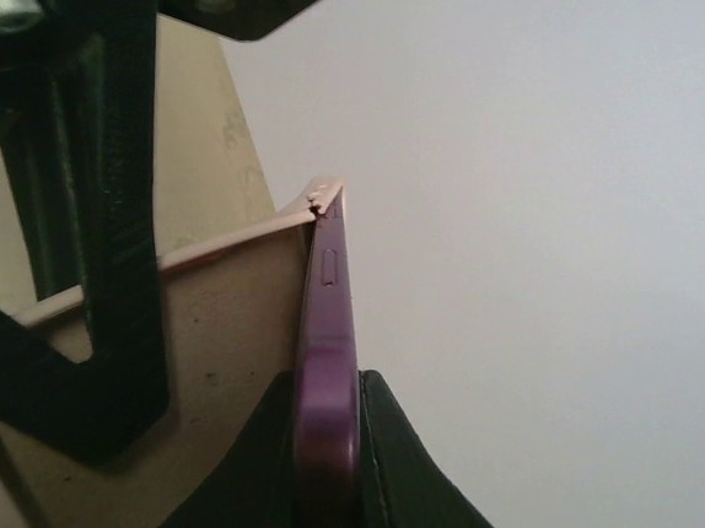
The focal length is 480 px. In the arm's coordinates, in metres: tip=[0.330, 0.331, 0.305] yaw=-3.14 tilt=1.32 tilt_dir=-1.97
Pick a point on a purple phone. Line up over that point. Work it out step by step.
Purple phone: pixel (328, 381)
Going straight down, the gripper lands at: (250, 414)
Offset right in the image: about -0.021 m (measured in the arm's xy plane; from this camera angle, the point appears right of the landing spot)
Offset up in the image: about -0.005 m (measured in the arm's xy plane; from this camera angle, the point appears above the landing spot)
Image right, in the arm's axes = (cos(yaw), sin(yaw)) = (cos(-3.14), sin(-3.14)) = (-1.000, -0.002)
Image up, in the arm's axes = (-sin(yaw), cos(yaw)) = (0.002, -1.000)
Move = offset right * image right + offset up * image up = -0.021 * (-1.000, -0.002) + (-0.005) * (0.002, -1.000) = (0.021, 0.005) m
Goal = tip + move = (0.330, 0.331) + (0.021, 0.005) = (0.351, 0.336) m
Length of the move = sqrt(0.021^2 + 0.005^2) = 0.022 m
Lined up before moving (within 0.02 m)? 0.022 >= 0.02, so no
